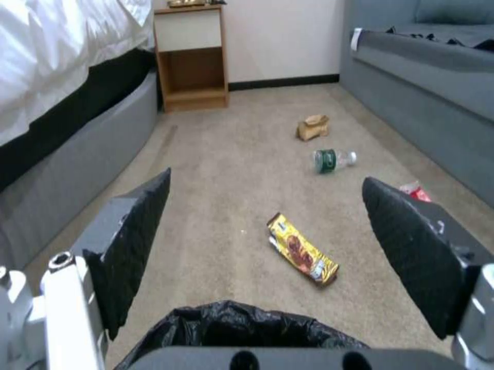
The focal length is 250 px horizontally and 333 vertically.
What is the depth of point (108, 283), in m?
0.083
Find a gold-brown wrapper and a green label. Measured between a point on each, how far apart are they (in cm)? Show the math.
Gold-brown wrapper: at (303, 255), depth ≈ 62.3 cm
Green label: at (332, 159), depth ≈ 89.6 cm
Difference across the image ≈ 26.0 cm
Depth difference = 89.6 − 62.3 = 27.3 cm
Straight-line distance = √(difference across the image² + depth difference²) = √(26.0² + 27.3²) = 37.7 cm
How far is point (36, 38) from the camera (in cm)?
56.6
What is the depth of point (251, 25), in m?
1.711
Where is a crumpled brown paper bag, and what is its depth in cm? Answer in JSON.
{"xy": [312, 126], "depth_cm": 115.6}
